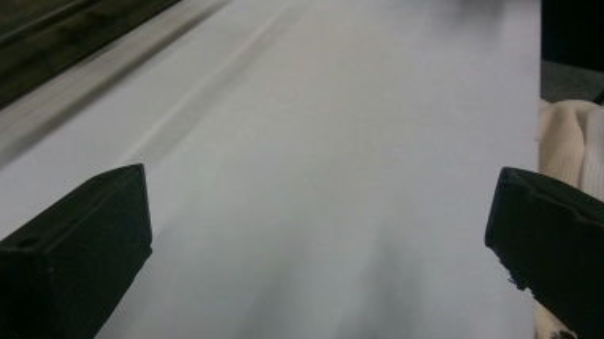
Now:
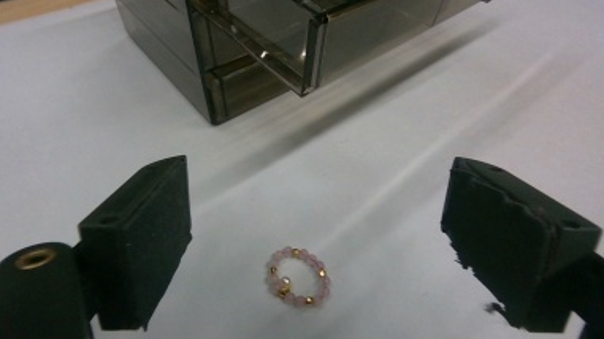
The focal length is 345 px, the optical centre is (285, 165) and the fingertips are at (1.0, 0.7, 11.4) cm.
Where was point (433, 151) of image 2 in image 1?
[173, 113]
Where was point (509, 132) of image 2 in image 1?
[245, 77]
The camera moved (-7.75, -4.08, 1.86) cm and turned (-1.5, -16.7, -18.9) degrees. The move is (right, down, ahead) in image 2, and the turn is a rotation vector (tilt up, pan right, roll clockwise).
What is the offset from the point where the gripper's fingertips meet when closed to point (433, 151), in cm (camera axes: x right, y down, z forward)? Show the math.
Match in image 1: (173, 113)
Lens distortion: small
Corrected for the turn = (173, 113) rotated by (1.5, 16.7, 18.9) degrees = (298, 90)
Shift in x = 298 - 433 = -135 px
Pixels from centre = 298 - 285 = 13 px
Depth = (focal length × move right - pixels from centre × move ahead) / shift = (345 × (-7.75) - 13 × 1.86) / (-135) = (-2673.75 - 24.18) / (-135) = -2697.93 / (-135) = 20.0 cm
Right of the camera = (x - centre x) × depth / focal length = (433 - 285) × 20.0 / 345 = 8.6 cm
Down from the camera = (y - centre y) × depth / focal length = (151 - 165) × 20.0 / 345 = -0.8 cm
From the fingertips = (right, down, depth) - fingertips = (8.6, -0.8, 20.0) - (1.0, 0.7, 11.4) = (7.6, -1.5, 8.6) cm
Would the fingertips close on that exact spot? no
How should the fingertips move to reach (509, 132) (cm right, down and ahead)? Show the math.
Match in image 1: (245, 77)
Lens distortion: small
Corrected for the turn = (245, 77) rotated by (1.5, 16.7, 18.9) degrees = (378, 74)
Shift in x = 378 - 509 = -131 px
Pixels from centre = 378 - 285 = 93 px
Depth = (focal length × move right - pixels from centre × move ahead) / shift = (345 × (-7.75) - 93 × 1.86) / (-131) = (-2673.75 - 172.98) / (-131) = -2846.73 / (-131) = 21.7 cm
Right of the camera = (x - centre x) × depth / focal length = (509 - 285) × 21.7 / 345 = 14.1 cm
Down from the camera = (y - centre y) × depth / focal length = (132 - 165) × 21.7 / 345 = -2.1 cm
From the fingertips = (right, down, depth) - fingertips = (14.1, -2.1, 21.7) - (1.0, 0.7, 11.4) = (13.1, -2.8, 10.3) cm
Would the fingertips close on that exact spot? no
